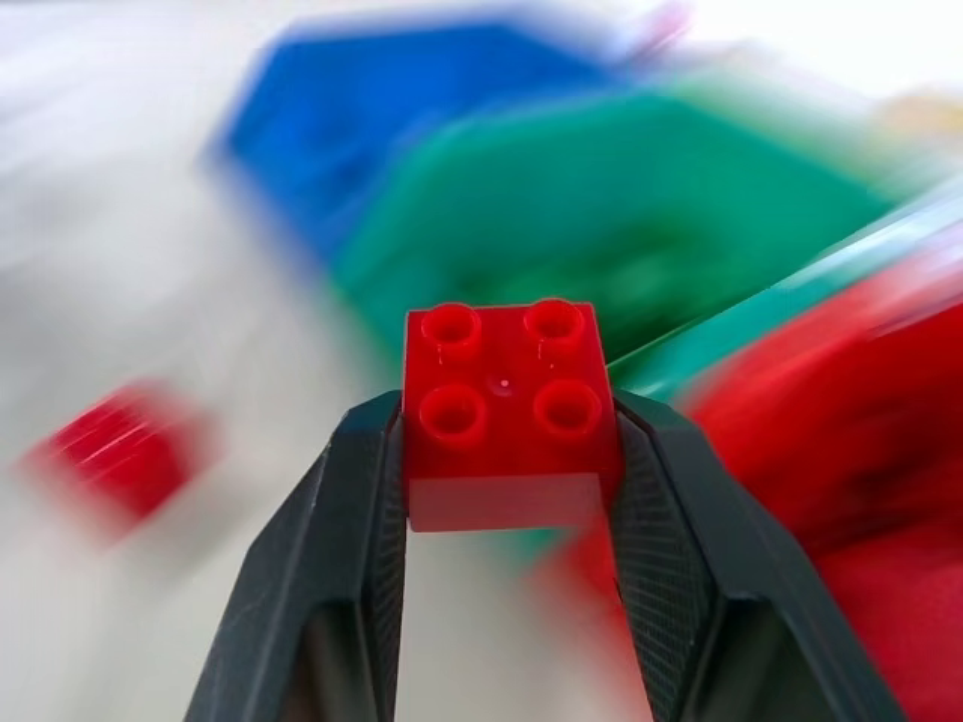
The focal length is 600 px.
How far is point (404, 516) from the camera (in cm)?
8.6
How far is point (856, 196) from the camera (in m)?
0.206
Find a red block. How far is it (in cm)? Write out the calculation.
Position in the image: (509, 414)
Opposite edges: (505, 307), (515, 528)
Size in the image = sqrt((515 - 505)^2 + (528 - 307)^2) = 221 px
Actual size: about 3.5 cm
Depth = focal length * actual size / size in the image = 600 * 3.5 / 221 = 9.5 cm
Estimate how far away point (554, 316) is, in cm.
9.7
